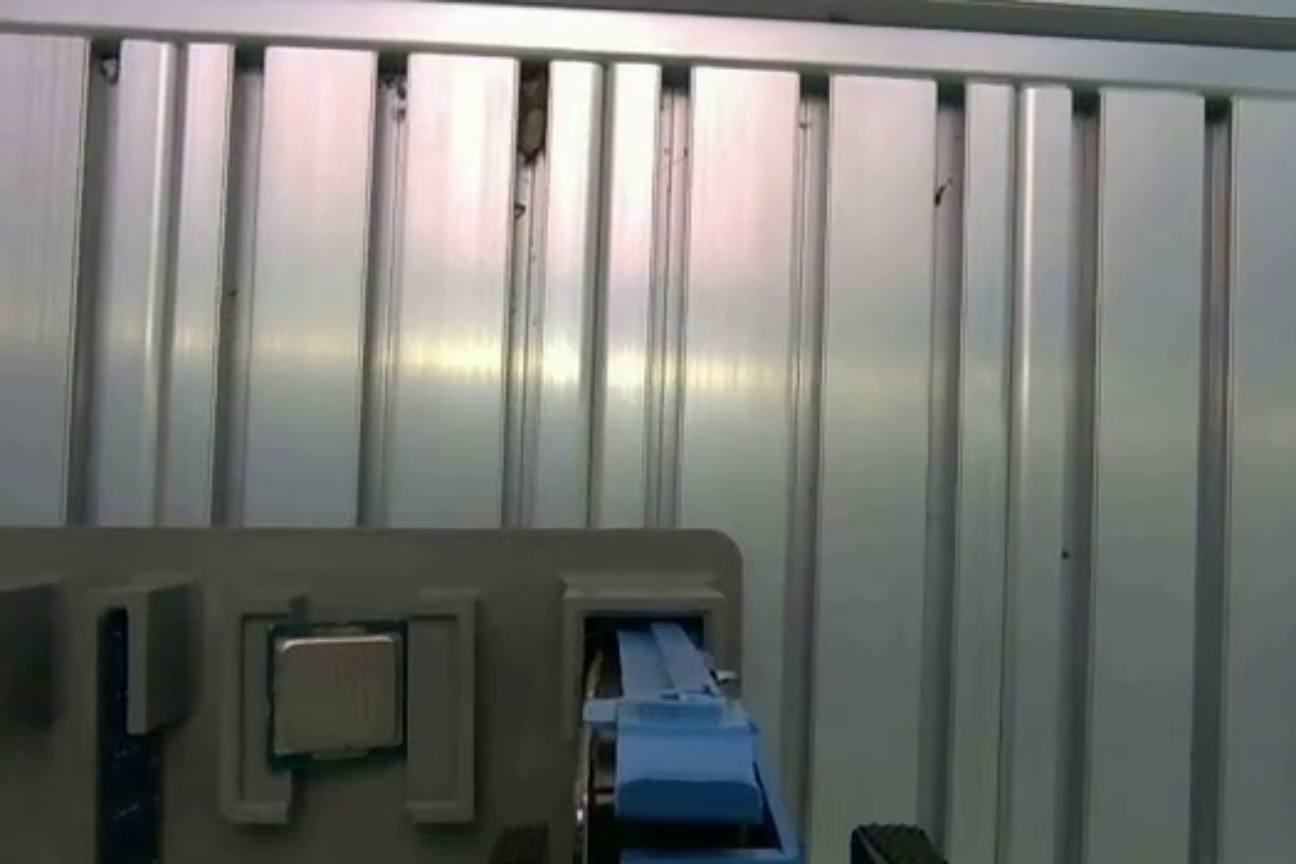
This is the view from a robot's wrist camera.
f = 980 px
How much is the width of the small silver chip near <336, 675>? roughly 3.2 centimetres
